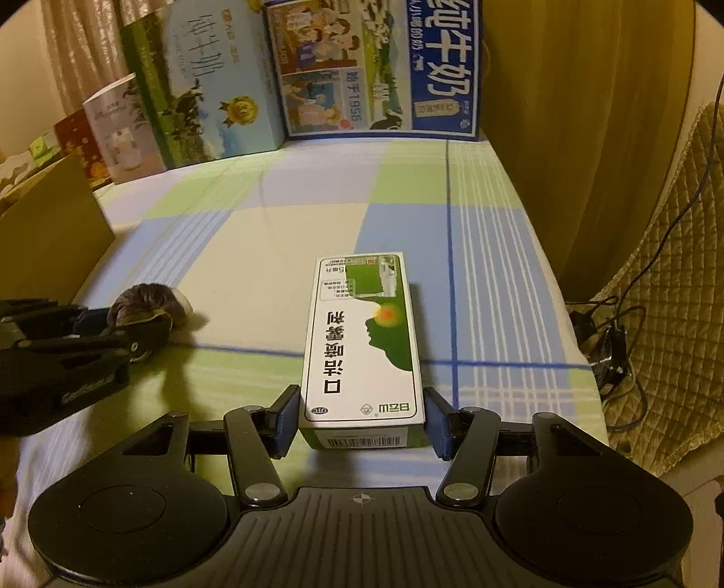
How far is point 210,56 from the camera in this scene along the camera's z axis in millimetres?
320

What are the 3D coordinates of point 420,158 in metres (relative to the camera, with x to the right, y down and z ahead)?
(0.072, -0.186, 0.375)

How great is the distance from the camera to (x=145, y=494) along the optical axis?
0.048 meters

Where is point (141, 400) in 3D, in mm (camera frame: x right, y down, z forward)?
(-148, 59, 189)

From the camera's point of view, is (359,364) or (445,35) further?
(445,35)

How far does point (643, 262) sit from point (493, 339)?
0.563m

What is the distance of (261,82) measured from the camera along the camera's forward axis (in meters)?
0.359

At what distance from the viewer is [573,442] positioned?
6.9 cm

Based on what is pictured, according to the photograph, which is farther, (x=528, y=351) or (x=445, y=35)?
(x=445, y=35)

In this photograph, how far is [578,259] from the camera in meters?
0.652

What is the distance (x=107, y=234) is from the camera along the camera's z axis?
0.323m

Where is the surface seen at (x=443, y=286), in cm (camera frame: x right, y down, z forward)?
(5.8, -1.8, 23.2)

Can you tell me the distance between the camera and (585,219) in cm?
57.7

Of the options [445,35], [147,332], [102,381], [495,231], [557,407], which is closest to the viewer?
[102,381]

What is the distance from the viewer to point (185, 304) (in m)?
0.216

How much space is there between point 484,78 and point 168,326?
54.2 centimetres

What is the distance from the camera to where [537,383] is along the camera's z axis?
0.573 ft

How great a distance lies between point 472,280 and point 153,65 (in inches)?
19.97

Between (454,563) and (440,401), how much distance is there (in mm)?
78

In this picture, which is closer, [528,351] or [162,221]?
[528,351]

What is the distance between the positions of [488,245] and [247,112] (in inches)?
14.52

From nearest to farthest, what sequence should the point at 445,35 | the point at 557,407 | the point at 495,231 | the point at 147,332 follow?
the point at 557,407 → the point at 147,332 → the point at 495,231 → the point at 445,35

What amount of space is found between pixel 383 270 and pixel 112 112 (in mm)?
545
